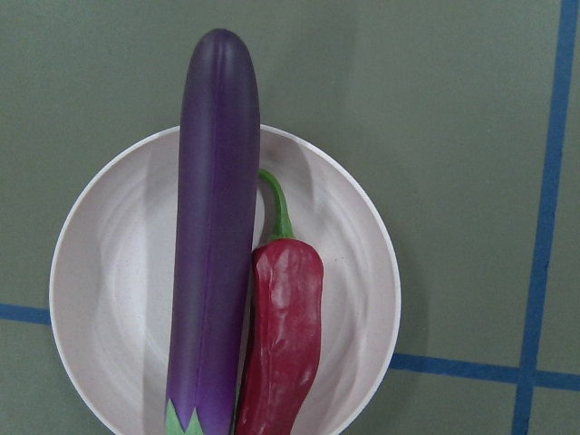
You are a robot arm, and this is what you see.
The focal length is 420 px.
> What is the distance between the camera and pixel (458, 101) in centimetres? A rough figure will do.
26
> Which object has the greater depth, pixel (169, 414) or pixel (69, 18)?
pixel (69, 18)
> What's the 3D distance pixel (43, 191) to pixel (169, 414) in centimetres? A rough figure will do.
17
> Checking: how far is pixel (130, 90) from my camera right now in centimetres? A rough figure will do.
27
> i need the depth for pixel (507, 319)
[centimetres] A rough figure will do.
25
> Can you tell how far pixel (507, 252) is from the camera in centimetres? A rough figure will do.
25
